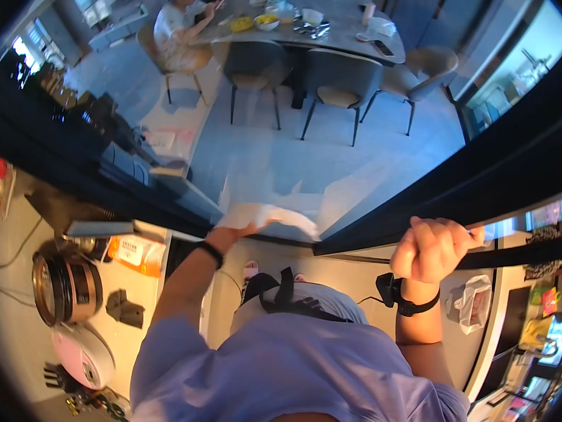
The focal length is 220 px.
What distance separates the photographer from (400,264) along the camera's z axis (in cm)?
20.1

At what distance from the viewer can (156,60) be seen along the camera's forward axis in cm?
117.2

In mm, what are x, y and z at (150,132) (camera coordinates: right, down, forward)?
(-508, -298, 688)

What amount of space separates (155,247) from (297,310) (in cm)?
47.6

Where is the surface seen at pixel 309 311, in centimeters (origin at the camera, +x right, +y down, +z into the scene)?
(5.2, 18.6, 36.8)

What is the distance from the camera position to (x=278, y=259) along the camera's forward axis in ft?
4.32

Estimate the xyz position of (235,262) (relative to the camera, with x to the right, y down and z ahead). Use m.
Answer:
(-0.273, 0.313, 1.266)

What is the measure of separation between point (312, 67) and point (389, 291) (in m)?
1.11

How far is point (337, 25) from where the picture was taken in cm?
84.1

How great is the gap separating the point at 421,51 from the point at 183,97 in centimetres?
212.1

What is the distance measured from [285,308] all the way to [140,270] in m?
0.50

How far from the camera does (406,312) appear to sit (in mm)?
274

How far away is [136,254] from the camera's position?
22.53 inches

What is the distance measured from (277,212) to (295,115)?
51.94 inches

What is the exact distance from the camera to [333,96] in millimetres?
1091

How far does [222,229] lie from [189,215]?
59.2 cm

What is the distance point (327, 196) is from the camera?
1356 mm

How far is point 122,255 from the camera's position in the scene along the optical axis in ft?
1.88
